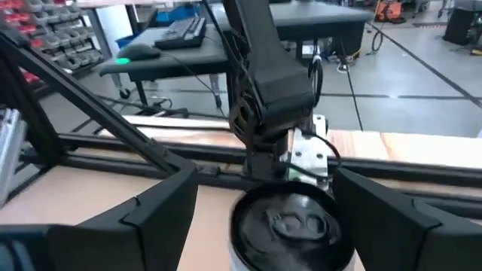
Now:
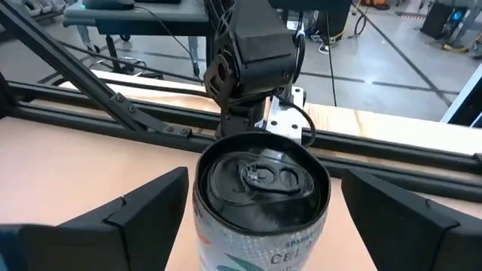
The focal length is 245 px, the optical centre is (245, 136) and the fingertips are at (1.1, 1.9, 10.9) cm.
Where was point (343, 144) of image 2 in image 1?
[371, 170]
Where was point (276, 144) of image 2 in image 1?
[301, 189]
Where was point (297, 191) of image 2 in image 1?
[323, 238]
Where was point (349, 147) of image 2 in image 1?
[377, 173]
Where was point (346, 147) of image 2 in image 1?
[375, 172]
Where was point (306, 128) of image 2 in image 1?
[332, 156]
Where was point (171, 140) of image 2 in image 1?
[201, 178]
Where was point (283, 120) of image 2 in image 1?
[307, 150]
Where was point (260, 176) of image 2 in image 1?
[288, 225]
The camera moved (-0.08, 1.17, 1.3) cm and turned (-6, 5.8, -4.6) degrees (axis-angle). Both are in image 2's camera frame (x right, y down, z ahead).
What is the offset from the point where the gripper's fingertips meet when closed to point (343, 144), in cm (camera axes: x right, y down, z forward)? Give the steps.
Match in image 1: (371, 170)
Lens distortion: small
Corrected for the turn = (371, 170) rotated by (6, -5.8, 4.6) degrees = (338, 152)
Disparity in y = 152 - 144 = 8 px, too small to triangulate
Depth by eye ≈ 33.8 cm
Right of the camera = (x - centre x) · depth / focal length = (343 - 245) · 33.8 / 245 = 13.5 cm
Down from the camera = (y - centre y) · depth / focal length = (144 - 136) · 33.8 / 245 = 1.1 cm
From the fingertips = (right, down, depth) - fingertips = (13.5, 1.1, 33.8) - (1.1, 1.9, 10.9) = (12.4, -0.8, 22.9) cm
Is that point where the fingertips would close? no
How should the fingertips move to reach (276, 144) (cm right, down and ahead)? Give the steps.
Match in image 1: (301, 189)
Lens distortion: small
Corrected for the turn = (301, 189) rotated by (6, -5.8, 4.6) degrees = (271, 165)
Disparity in y = 165 - 144 = 21 px
Pixels from centre = 165 - 136 = 29 px
Depth = (focal length · move down - pixels from centre · move ahead) / disparity = (245 · 1.17 - 29 · 1.3) / 21 = (286.65 - 37.7) / 21 = 248.95 / 21 = 11.9 cm
Right of the camera = (x - centre x) · depth / focal length = (276 - 245) · 11.9 / 245 = 1.5 cm
Down from the camera = (y - centre y) · depth / focal length = (144 - 136) · 11.9 / 245 = 0.4 cm
From the fingertips = (right, down, depth) - fingertips = (1.5, 0.4, 11.9) - (1.1, 1.9, 10.9) = (0.4, -1.5, 1.0) cm
Is that point where the fingertips would close? maybe
